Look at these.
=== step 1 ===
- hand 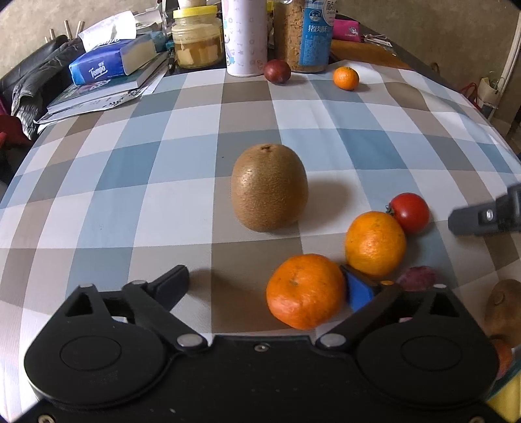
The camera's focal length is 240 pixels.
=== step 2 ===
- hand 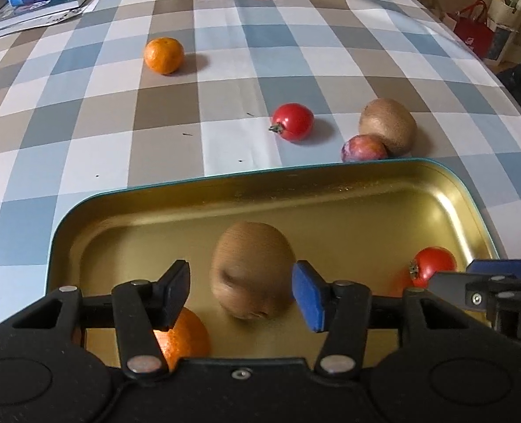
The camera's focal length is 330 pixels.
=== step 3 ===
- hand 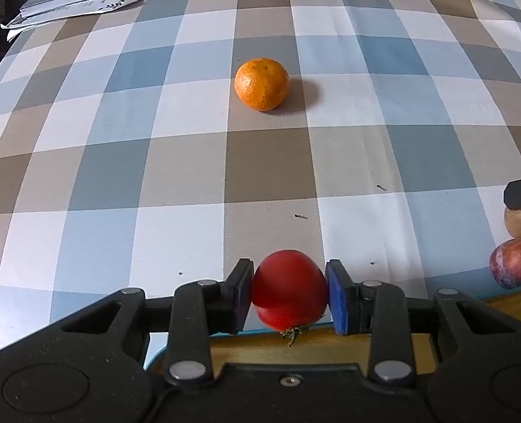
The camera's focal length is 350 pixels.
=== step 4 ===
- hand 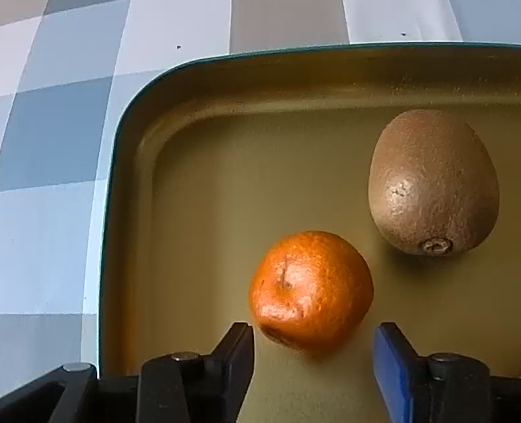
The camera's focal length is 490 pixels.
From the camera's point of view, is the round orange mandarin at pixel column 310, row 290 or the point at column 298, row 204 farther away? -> point at column 298, row 204
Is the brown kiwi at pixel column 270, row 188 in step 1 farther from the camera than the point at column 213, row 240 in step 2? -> No
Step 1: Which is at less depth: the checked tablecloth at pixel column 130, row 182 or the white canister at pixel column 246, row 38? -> checked tablecloth
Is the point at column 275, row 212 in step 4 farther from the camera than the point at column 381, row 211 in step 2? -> No
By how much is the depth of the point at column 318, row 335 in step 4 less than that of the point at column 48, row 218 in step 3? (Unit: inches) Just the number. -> 3.1
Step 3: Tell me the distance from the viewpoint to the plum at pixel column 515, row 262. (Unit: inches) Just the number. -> 6.8
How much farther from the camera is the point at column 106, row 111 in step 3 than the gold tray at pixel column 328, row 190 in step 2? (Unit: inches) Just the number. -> 1.7
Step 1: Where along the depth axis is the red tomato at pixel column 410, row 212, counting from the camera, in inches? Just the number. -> 6.1
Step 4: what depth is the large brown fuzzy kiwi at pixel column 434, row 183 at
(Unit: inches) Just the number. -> 6.5
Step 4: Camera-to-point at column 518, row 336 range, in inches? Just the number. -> 7.1
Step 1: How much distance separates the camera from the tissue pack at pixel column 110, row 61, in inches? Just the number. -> 11.9
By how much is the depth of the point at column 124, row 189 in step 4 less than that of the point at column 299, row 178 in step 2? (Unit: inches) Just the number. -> 1.2
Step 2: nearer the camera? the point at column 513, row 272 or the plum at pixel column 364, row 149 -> point at column 513, row 272
